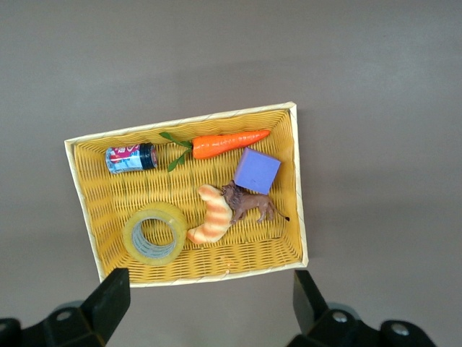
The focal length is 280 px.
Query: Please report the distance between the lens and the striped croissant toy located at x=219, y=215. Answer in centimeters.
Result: ~51.7 centimeters.
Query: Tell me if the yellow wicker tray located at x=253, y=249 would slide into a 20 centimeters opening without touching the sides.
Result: No.
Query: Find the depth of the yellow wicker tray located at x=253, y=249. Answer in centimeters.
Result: ~54.4 centimeters.
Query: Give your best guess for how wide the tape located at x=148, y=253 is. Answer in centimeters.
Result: ~12.0 centimeters.
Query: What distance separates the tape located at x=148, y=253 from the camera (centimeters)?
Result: ~52.6 centimeters.
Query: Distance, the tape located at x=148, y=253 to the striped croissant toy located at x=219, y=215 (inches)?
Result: ~6.0 inches.
